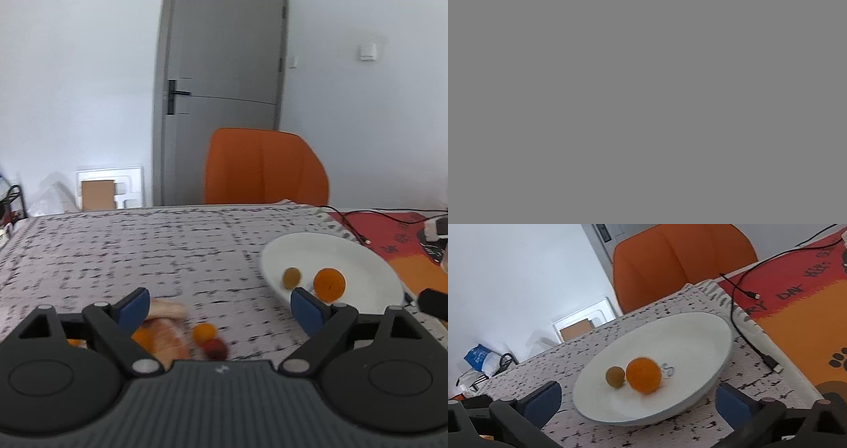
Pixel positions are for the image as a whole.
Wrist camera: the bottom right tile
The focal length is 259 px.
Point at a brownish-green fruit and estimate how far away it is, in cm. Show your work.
Location: (615, 376)
Opposite edges: (615, 366), (615, 388)
Apparent size = 388 - 366 = 22 px
Physical size ≈ 3.0 cm
Depth = focal length * physical size / apparent size = 259 * 3.0 / 22 = 35.3 cm
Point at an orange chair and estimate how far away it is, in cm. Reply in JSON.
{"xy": [682, 254], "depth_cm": 82.9}
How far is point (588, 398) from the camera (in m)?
0.301
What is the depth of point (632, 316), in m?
0.566
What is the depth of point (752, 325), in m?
0.306
